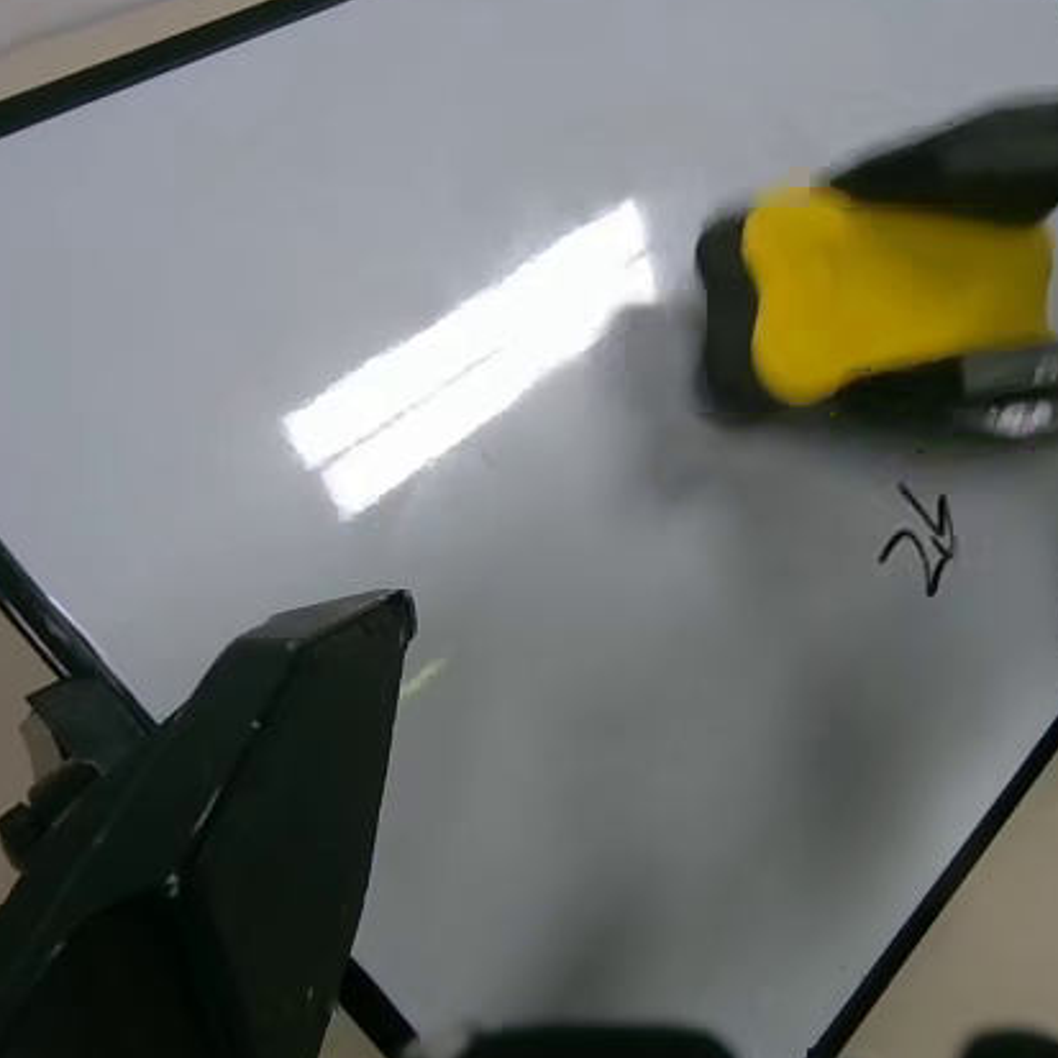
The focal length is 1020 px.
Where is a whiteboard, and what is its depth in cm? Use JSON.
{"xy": [316, 316], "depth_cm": 15.8}
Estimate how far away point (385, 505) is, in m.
0.157
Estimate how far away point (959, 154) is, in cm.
16.5
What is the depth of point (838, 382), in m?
0.164
